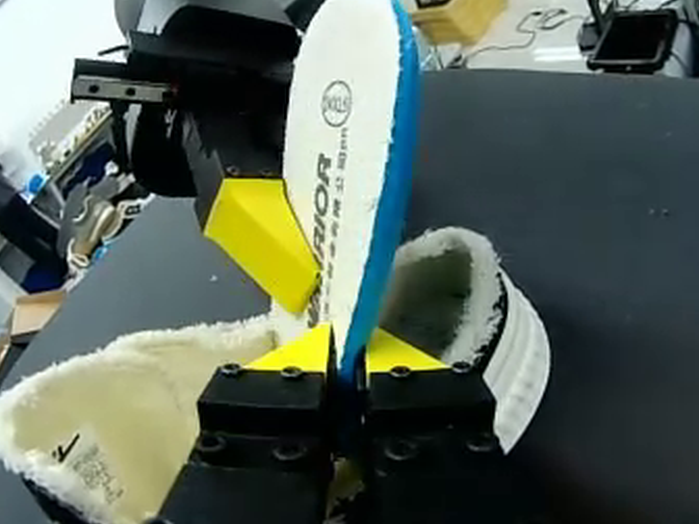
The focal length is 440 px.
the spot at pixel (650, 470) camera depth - 106 millimeters
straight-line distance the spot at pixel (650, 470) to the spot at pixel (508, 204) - 148 millimeters
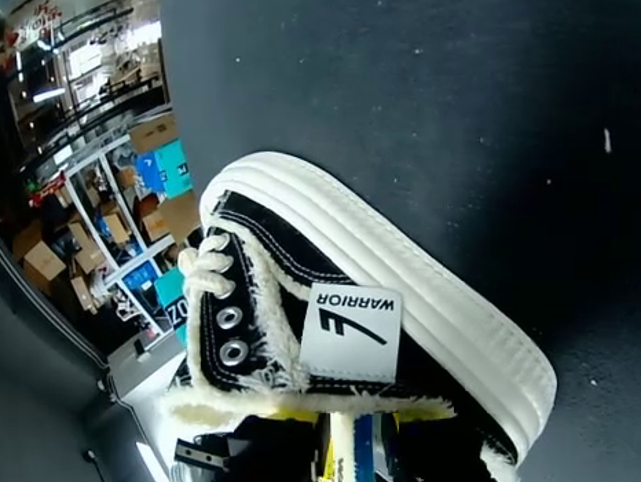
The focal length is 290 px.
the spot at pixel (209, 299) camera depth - 122 millimeters
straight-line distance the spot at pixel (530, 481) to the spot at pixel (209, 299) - 252 millimeters
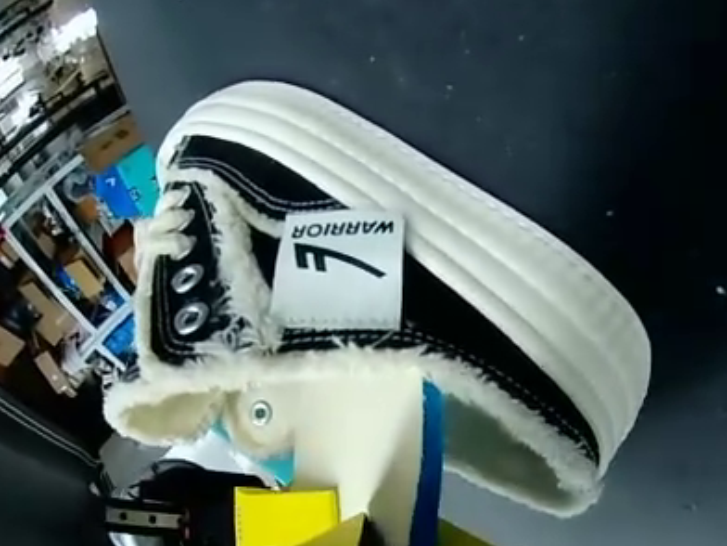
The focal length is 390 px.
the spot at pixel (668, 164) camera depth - 65 millimeters
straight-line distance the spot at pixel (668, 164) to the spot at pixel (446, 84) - 62 millimeters
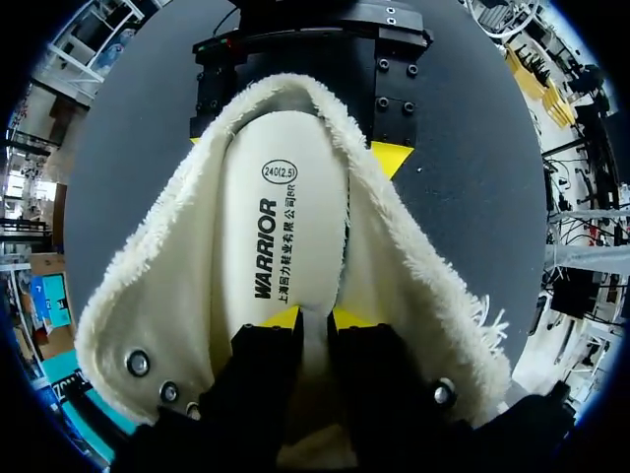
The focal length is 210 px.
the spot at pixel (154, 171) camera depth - 129 millimeters
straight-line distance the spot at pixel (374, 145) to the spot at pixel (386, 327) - 79 millimeters
